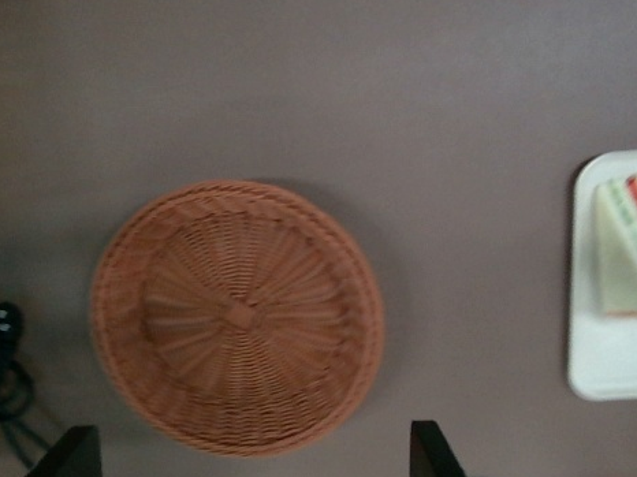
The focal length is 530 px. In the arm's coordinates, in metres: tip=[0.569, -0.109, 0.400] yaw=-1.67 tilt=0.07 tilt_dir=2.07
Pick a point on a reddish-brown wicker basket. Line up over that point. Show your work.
Reddish-brown wicker basket: at (238, 315)
Spot straight below the gripper: (332, 232)
Error right in the picture ≈ -0.102 m
Error up in the picture ≈ -0.098 m
Picture right, in the arm's axes = (cos(yaw), sin(yaw)) = (cos(-1.67), sin(-1.67)) = (-0.099, -0.995)
Picture up, in the arm's axes = (-sin(yaw), cos(yaw)) = (0.995, -0.099)
Move = error right × picture right + error up × picture up = -0.102 × (-0.099, -0.995) + (-0.098) × (0.995, -0.099) = (-0.087, 0.111) m
Goal = tip + move = (0.569, -0.109) + (-0.087, 0.111) = (0.482, 0.002) m
Length of the move = √((-0.087)² + 0.111²) = 0.141 m
Already lined up (within 0.02 m)? 0.141 ≥ 0.02, so no
